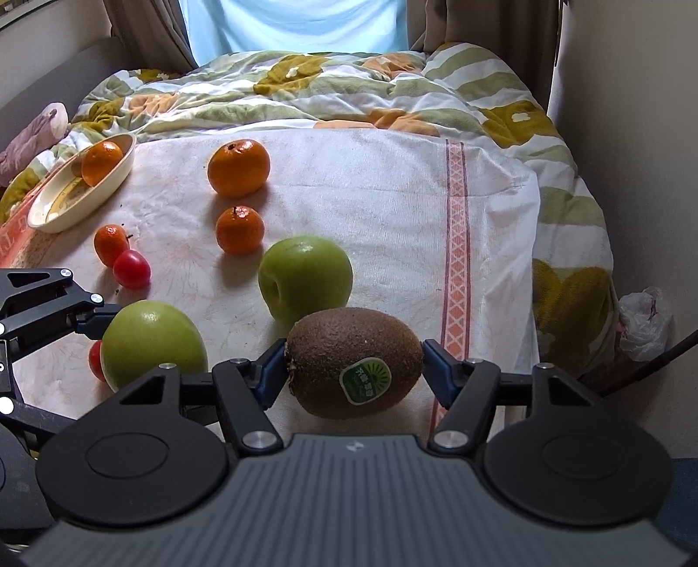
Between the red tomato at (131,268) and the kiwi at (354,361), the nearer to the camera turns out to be the kiwi.
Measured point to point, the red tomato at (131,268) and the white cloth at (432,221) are 9.4 inches apart.
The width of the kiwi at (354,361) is 2.1 inches.
